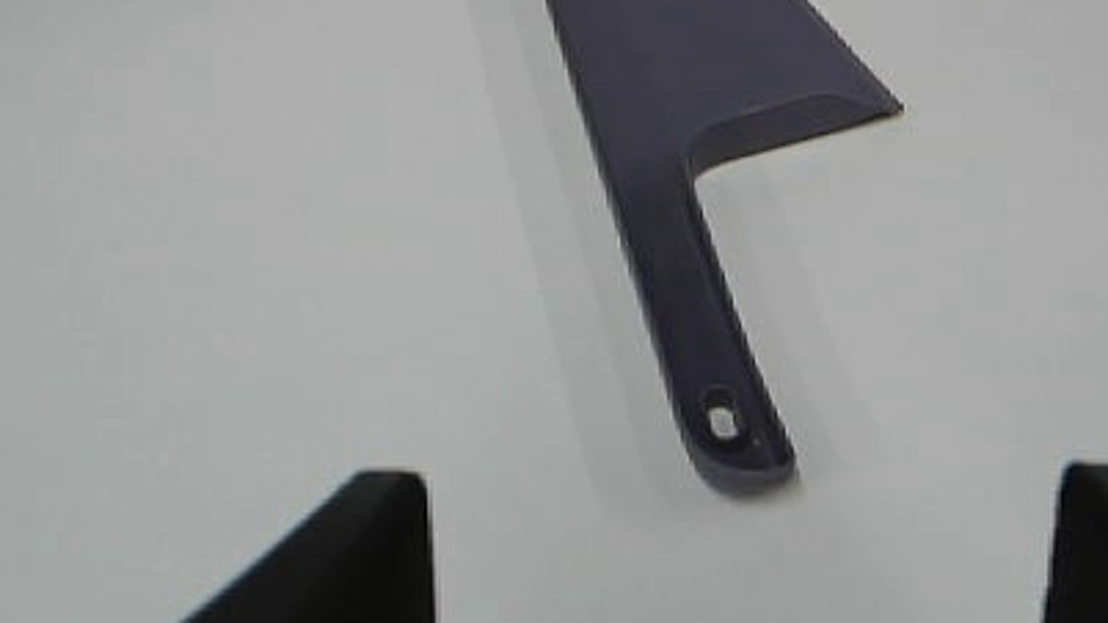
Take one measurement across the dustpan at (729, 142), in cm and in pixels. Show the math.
True size: about 11.5 cm
Endpoints: (606, 182), (890, 92)
Size in the image = sqrt((890 - 606)^2 + (182 - 92)^2) = 298 px
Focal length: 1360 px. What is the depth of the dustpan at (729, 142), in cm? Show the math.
Distance = focal length * true size / size in the image = 1360 * 11.5 / 298 = 52.5 cm
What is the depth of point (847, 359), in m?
0.45
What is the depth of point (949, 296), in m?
0.46
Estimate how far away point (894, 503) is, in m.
0.41
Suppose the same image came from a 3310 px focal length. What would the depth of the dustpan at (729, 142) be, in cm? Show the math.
Distance = focal length * true size / size in the image = 3310 * 11.5 / 298 = 127.7 cm
